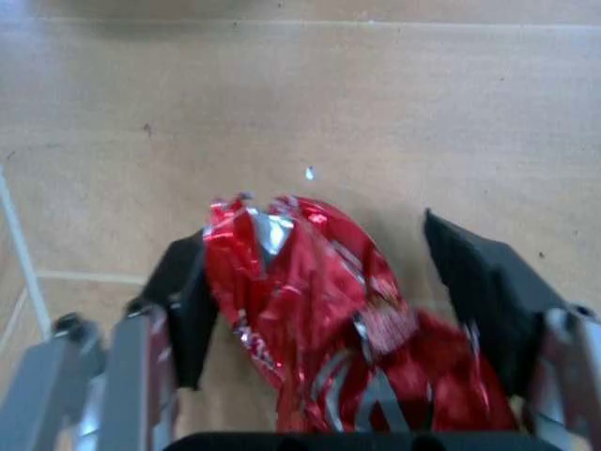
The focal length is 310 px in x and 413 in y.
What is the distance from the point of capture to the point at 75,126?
0.606ft

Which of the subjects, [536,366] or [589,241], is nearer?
[536,366]

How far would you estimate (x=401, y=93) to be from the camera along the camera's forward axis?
0.594 ft

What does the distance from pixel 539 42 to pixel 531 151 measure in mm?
67

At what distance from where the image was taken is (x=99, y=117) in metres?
0.186

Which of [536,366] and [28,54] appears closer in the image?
[536,366]

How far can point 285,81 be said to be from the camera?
0.188 meters

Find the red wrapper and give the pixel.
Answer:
(310, 302)

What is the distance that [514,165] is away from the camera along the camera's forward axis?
6.41 inches

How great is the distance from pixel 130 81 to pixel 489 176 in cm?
21.9

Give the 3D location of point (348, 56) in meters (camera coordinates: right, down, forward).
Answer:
(0.033, -0.082, 0.192)

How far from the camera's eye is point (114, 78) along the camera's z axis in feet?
0.647

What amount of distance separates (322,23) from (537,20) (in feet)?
0.462

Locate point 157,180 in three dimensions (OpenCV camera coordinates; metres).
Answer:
(-0.077, -0.020, 0.168)

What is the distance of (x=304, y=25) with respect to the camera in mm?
204

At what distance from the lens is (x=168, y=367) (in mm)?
84

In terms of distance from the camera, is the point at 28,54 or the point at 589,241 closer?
the point at 589,241
